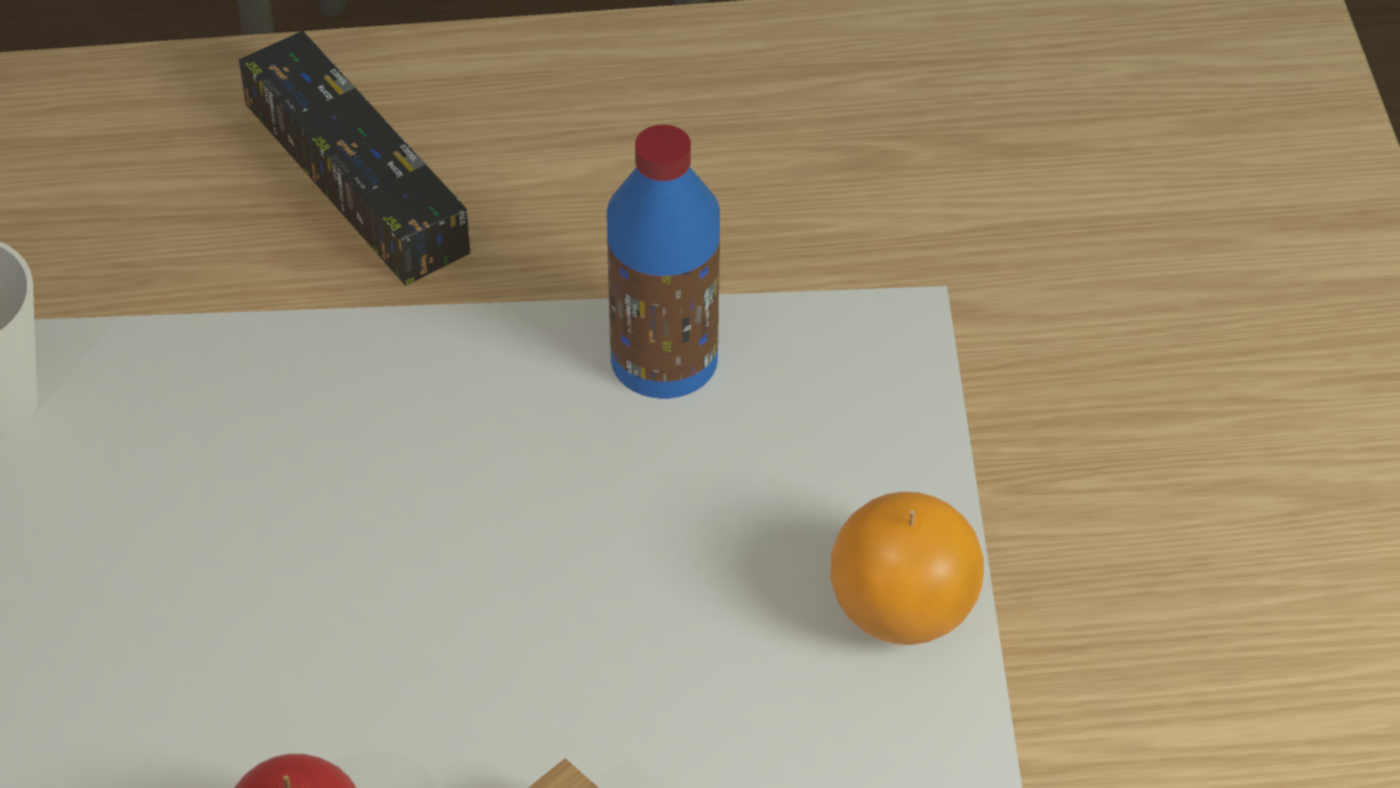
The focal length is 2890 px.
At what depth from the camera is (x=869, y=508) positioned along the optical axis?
1.515 m

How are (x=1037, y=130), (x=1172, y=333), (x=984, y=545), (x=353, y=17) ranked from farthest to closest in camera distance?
1. (x=353, y=17)
2. (x=1037, y=130)
3. (x=1172, y=333)
4. (x=984, y=545)

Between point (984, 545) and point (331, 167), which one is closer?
point (984, 545)

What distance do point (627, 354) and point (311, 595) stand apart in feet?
0.742

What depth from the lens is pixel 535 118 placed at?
1.803 meters

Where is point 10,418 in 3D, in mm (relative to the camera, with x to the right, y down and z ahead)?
(-385, 14, 1616)

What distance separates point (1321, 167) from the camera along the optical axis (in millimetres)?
1778

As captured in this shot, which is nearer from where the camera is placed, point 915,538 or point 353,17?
point 915,538

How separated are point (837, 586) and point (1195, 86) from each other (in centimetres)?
49.1

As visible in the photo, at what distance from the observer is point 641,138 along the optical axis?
1544 millimetres

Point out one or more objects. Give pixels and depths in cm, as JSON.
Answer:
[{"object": "bottle", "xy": [663, 270], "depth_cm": 157.1}]

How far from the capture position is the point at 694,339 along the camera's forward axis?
63.84 inches

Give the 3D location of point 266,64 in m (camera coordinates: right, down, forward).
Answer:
(-0.266, -0.202, 1.775)

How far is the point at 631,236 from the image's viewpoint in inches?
61.53

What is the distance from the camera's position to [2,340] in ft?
5.115

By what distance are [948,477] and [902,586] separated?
0.467ft

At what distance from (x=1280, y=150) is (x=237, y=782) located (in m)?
0.755

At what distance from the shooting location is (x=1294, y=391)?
1.660m
